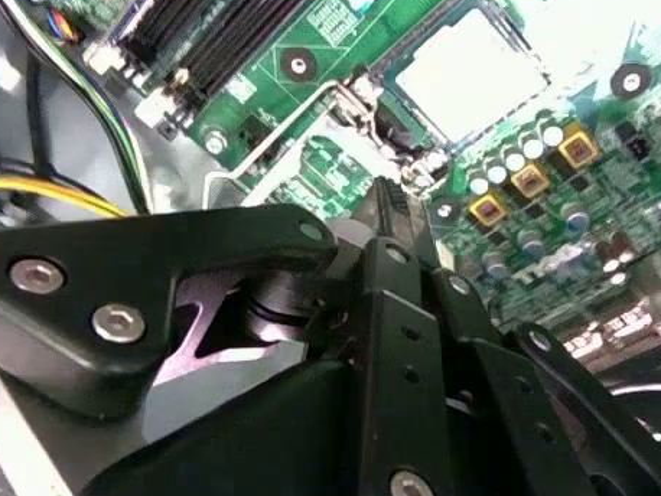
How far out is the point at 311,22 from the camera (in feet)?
0.586

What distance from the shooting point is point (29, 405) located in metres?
0.071

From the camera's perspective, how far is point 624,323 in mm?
229

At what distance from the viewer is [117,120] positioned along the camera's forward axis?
0.203m

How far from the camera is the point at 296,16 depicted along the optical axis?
178 millimetres

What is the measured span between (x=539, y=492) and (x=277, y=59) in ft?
0.505

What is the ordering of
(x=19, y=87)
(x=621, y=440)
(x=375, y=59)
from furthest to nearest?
1. (x=19, y=87)
2. (x=375, y=59)
3. (x=621, y=440)

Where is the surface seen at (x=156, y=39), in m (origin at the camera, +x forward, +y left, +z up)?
(0.181, 0.055, 0.066)

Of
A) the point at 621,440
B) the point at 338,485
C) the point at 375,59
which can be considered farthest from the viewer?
the point at 375,59

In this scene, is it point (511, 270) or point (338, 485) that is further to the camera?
point (511, 270)

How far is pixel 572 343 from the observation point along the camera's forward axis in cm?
24.5

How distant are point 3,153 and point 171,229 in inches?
7.15

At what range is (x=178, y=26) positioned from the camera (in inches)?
7.04

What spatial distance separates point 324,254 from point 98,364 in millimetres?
53

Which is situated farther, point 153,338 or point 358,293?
point 358,293

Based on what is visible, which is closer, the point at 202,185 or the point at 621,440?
the point at 621,440

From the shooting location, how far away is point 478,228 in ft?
0.713

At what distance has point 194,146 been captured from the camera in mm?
222

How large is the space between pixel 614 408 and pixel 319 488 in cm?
7.1

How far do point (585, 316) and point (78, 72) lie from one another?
216mm

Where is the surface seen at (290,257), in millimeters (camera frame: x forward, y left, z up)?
(107, 7, -2)

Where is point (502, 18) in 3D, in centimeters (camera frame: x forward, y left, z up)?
(16.8, -5.1, 6.8)

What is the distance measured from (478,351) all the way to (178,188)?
164 mm
